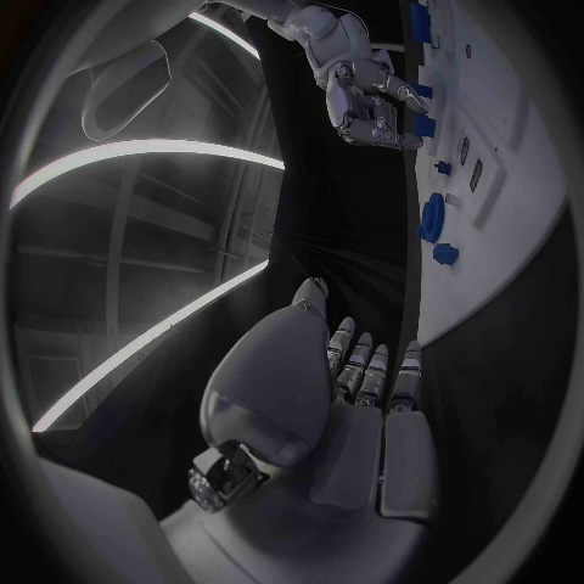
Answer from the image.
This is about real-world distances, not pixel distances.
How far off is the spot at <208, 146> from the spot at <222, 197>? Answer: 1.12 m.
Which one is deeper in the image, the spot at <208, 146> or the spot at <223, 241>? Answer: The spot at <223, 241>.
is the spot at <198, 205> closer than 3 m to the camera
(Y/N) Answer: Y.
Camera distance of the spot at <206, 226>? Answer: 2.01 m.
